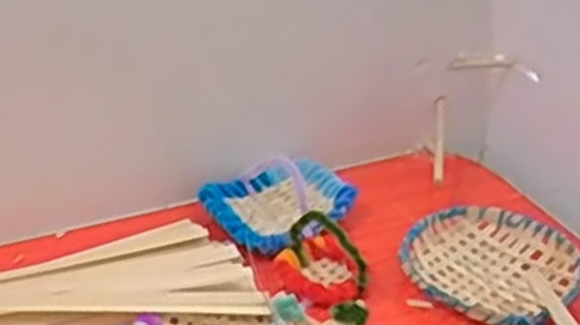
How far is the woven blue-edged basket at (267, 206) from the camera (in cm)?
63.0
